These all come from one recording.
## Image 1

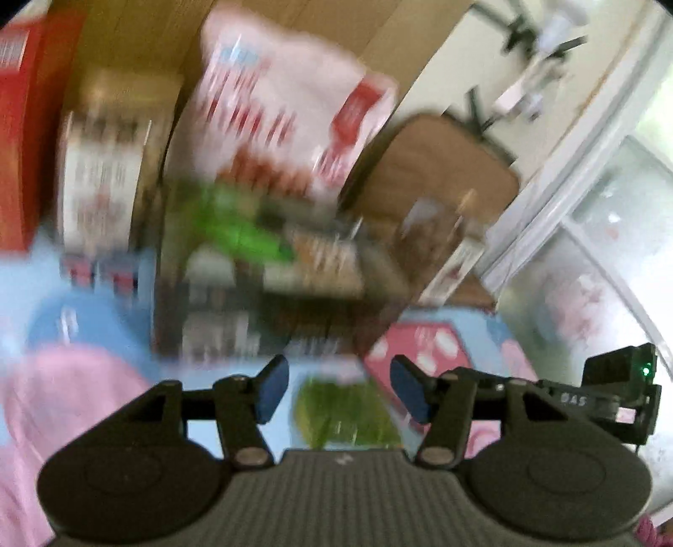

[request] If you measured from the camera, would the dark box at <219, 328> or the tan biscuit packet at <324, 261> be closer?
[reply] The dark box is closest.
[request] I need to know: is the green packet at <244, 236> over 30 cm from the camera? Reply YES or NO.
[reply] NO
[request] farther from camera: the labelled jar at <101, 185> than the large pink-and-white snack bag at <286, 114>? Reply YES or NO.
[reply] NO
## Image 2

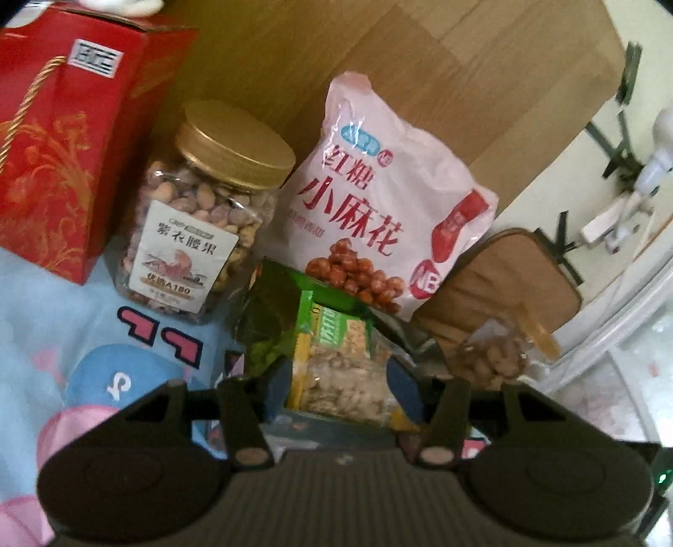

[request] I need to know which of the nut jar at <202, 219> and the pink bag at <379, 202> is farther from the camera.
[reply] The pink bag is further.
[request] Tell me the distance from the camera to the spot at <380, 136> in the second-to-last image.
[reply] Close to 38 cm.
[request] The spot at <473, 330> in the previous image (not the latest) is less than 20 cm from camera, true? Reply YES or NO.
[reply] NO
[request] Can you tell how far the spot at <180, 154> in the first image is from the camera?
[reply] Close to 24 cm.
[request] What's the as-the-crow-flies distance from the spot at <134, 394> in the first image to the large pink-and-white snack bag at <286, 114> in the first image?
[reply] Somewhere around 26 cm.
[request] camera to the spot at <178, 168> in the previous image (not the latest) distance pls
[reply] Roughly 24 cm.
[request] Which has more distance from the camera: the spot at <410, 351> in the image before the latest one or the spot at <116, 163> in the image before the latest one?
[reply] I think the spot at <410, 351> in the image before the latest one.
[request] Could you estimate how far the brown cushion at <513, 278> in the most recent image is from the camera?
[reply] 41 cm, roughly.
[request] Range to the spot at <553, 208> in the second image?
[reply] It's about 35 cm away.
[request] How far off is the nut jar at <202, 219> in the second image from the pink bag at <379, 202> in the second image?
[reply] I'd say 14 cm.
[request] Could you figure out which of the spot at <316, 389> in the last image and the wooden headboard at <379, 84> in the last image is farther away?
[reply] the wooden headboard at <379, 84> in the last image
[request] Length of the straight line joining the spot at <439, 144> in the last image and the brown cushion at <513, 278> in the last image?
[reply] That's roughly 24 cm.
